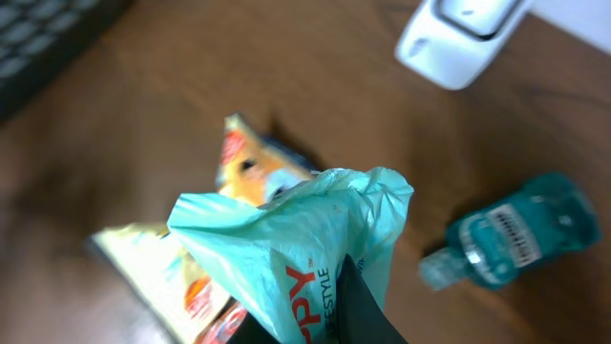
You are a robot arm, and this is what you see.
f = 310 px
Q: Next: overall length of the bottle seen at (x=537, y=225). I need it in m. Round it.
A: 0.19 meters
